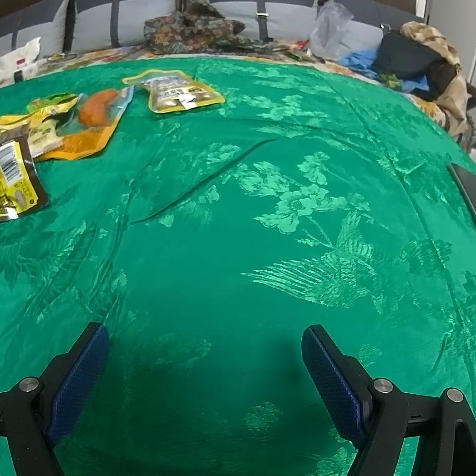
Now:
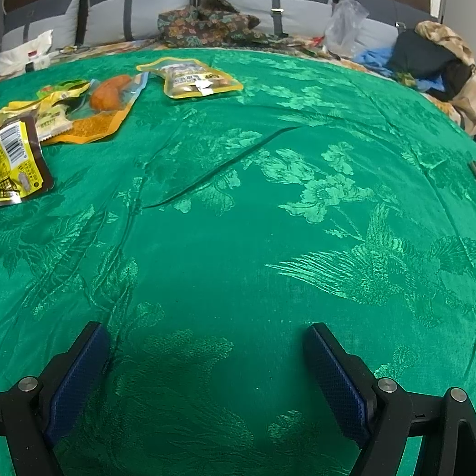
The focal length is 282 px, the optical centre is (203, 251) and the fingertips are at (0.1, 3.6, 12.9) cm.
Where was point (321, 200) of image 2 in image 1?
[294, 211]
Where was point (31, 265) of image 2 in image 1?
[30, 277]
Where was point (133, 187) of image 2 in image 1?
[121, 204]
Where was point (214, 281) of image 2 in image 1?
[194, 290]
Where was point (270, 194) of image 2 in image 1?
[247, 206]
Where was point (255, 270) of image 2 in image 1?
[232, 279]
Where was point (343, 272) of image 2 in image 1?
[313, 278]
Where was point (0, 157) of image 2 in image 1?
out of view
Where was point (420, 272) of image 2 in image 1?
[387, 276]
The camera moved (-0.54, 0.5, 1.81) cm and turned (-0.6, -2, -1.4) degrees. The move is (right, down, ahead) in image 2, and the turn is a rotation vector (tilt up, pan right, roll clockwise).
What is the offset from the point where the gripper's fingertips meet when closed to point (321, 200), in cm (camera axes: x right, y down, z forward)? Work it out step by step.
In image 1: (294, 211)
Lens distortion: too large to triangulate
Depth by eye ~ 17.5 cm
Right of the camera ~ 7.9 cm
Down from the camera ~ -3.4 cm
From the fingertips = (right, down, depth) - fingertips = (7.9, -3.4, 17.5) - (0.1, 3.6, 12.9) = (7.8, -7.0, 4.6) cm
Would closing now pinch that exact spot? no
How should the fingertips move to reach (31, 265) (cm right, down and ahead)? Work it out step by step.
In image 1: (30, 277)
Lens distortion: too large to triangulate
Depth by eye ~ 14.5 cm
Right of the camera ~ -10.2 cm
Down from the camera ~ 0.8 cm
From the fingertips = (right, down, depth) - fingertips = (-10.2, 0.8, 14.5) - (0.1, 3.6, 12.9) = (-10.3, -2.8, 1.6) cm
Would closing now pinch that exact spot? no
